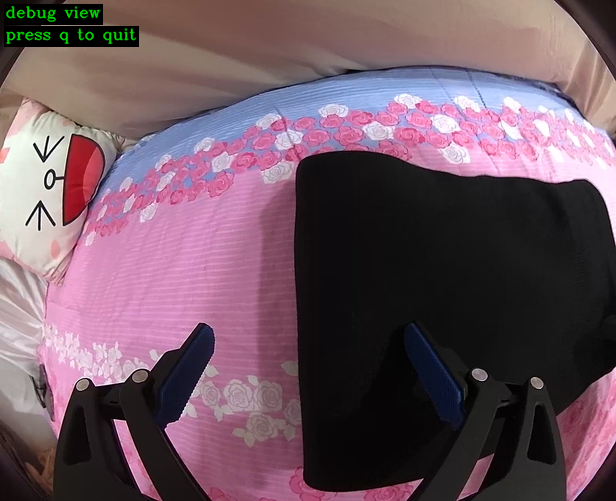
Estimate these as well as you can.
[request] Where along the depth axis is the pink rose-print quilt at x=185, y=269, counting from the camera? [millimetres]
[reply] 217 millimetres
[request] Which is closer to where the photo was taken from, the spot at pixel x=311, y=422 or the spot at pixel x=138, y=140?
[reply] the spot at pixel x=311, y=422
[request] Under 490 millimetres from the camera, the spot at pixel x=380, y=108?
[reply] yes
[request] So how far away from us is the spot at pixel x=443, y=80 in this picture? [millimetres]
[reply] 241 millimetres
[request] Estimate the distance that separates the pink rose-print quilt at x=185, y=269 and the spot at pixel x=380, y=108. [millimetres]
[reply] 296 millimetres
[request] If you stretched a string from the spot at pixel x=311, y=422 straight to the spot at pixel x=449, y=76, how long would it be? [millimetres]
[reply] 455 millimetres
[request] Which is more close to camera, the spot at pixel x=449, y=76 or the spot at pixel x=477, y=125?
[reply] the spot at pixel x=477, y=125
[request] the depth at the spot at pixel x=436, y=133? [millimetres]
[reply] 215 millimetres
